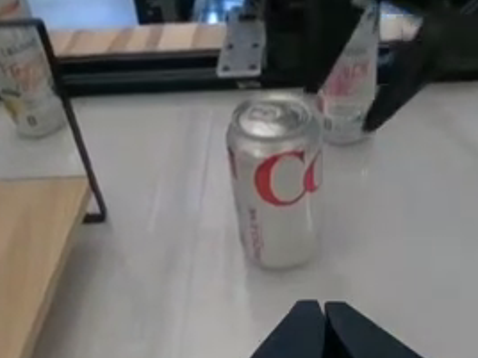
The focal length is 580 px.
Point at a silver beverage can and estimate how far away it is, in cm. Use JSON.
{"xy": [273, 141], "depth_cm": 36.2}
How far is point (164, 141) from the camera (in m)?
0.607
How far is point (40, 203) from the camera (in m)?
0.463
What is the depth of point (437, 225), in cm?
48.3
